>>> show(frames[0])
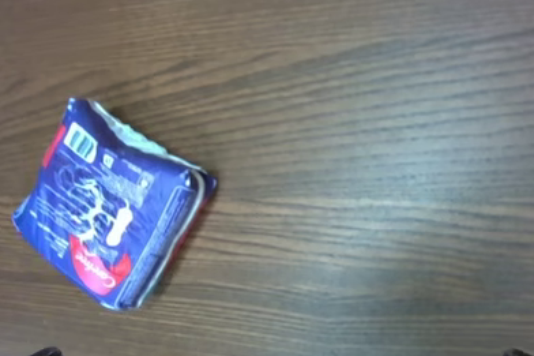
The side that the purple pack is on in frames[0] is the left.
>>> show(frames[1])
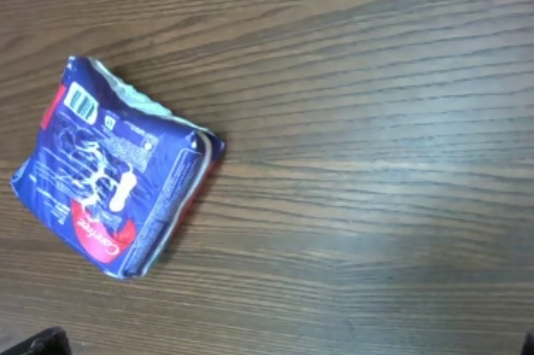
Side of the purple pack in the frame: left.
